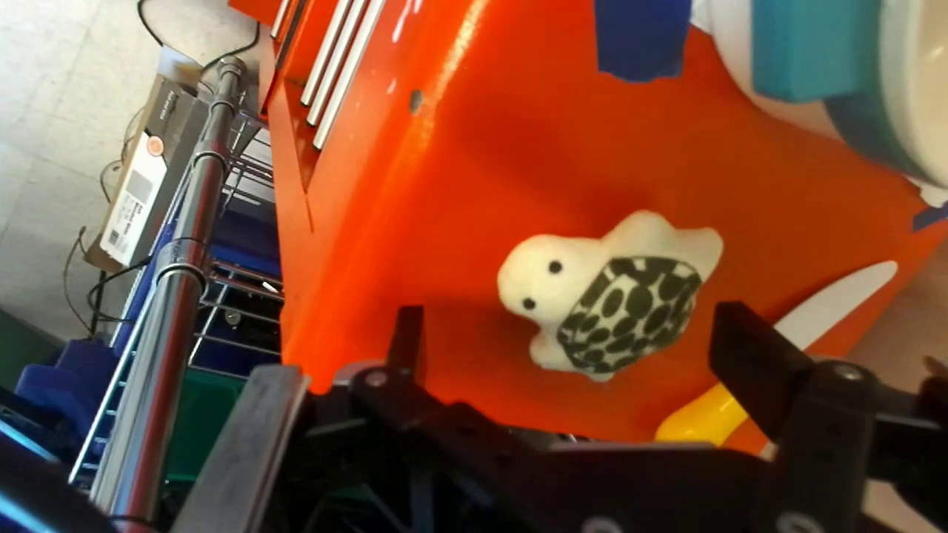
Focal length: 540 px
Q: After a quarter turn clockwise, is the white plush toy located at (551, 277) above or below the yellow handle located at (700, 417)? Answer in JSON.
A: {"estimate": "above"}
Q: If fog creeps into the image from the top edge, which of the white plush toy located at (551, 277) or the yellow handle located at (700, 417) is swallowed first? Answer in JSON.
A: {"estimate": "the white plush toy"}
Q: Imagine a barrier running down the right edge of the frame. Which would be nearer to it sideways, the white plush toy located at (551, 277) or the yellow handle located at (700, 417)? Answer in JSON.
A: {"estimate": "the yellow handle"}
